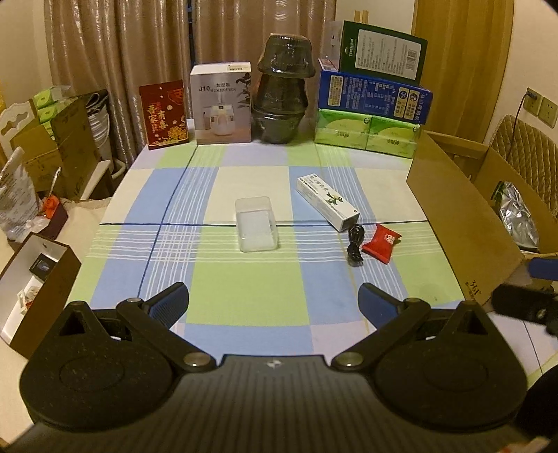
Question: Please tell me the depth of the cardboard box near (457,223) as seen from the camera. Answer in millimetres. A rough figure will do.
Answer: It's 327 mm away.

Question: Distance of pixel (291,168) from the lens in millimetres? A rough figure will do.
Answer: Estimated at 517 mm.

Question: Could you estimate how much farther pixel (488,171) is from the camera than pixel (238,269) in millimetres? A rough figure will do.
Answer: Roughly 96 mm.

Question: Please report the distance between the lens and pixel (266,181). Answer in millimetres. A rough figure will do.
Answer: About 482 mm from the camera.

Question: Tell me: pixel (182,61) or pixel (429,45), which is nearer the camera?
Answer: pixel (429,45)

